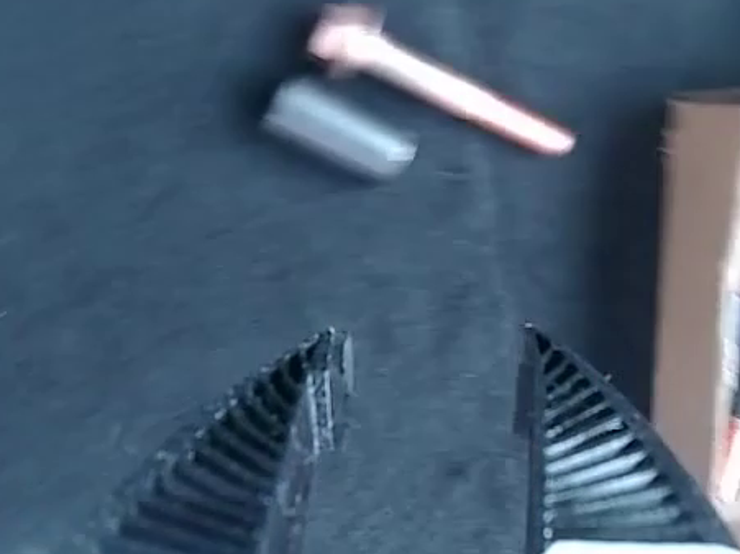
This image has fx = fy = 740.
| pixel (670,276) behind the dark sleeve at (340,127) (depth) | 4cm |
| distance pixel (637,13) to the dark sleeve at (340,127) | 10cm |
| pixel (84,230) depth from viewpoint | 20cm |
| pixel (575,374) depth value | 12cm |
| farther of pixel (571,392) and pixel (493,404) | pixel (493,404) |
| depth to pixel (10,27) | 19cm |
| range to pixel (637,13) | 22cm |
